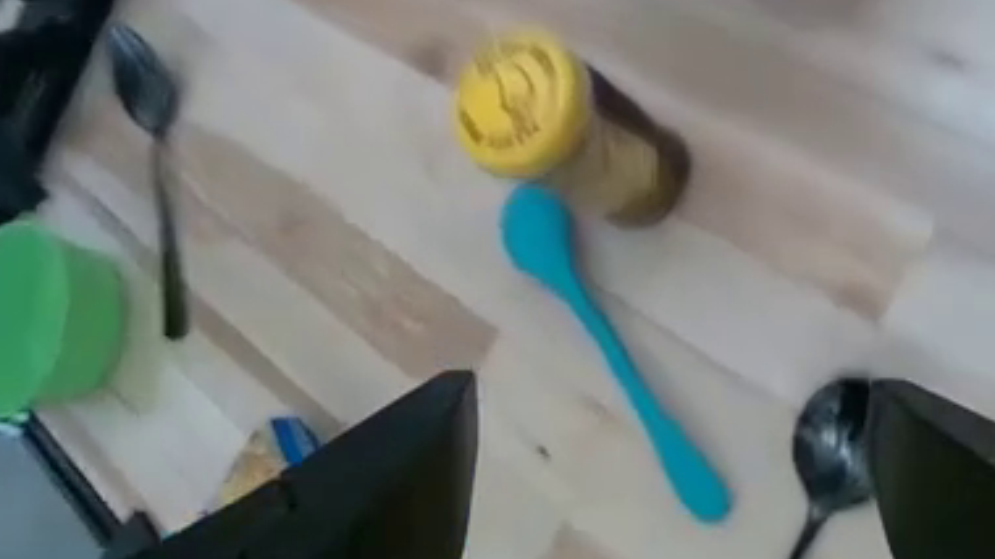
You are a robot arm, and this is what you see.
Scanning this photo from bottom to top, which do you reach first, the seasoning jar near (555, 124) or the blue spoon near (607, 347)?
The blue spoon

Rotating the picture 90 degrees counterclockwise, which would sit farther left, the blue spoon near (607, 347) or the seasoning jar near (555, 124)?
The seasoning jar

